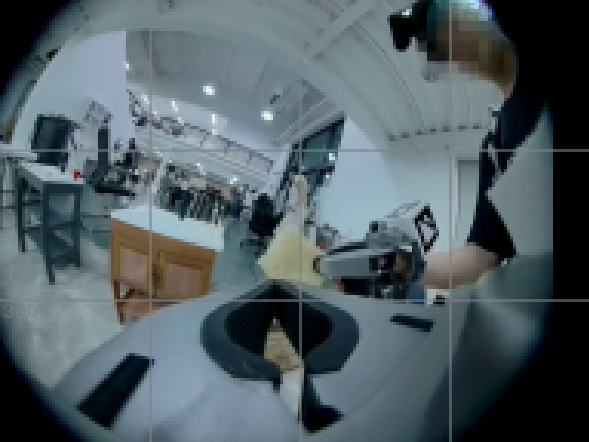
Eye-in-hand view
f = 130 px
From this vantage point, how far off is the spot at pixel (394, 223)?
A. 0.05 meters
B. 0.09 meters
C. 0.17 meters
C. 0.17 meters
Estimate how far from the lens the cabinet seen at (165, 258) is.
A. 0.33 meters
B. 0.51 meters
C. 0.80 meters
B. 0.51 meters
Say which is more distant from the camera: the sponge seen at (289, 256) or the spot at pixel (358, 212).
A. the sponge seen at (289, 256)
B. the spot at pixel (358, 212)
B. the spot at pixel (358, 212)
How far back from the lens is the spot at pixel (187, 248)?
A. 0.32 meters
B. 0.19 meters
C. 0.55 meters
C. 0.55 meters
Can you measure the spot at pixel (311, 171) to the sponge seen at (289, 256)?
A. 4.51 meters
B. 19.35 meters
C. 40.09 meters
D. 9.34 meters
A. 4.51 meters
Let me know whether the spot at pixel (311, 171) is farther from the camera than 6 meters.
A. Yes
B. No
B. No
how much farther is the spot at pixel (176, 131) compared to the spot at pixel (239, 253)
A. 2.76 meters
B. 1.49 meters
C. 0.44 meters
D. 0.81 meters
A. 2.76 meters
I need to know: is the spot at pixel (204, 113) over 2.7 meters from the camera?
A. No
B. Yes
B. Yes
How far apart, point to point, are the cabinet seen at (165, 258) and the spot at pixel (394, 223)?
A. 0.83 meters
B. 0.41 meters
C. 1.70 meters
A. 0.83 meters
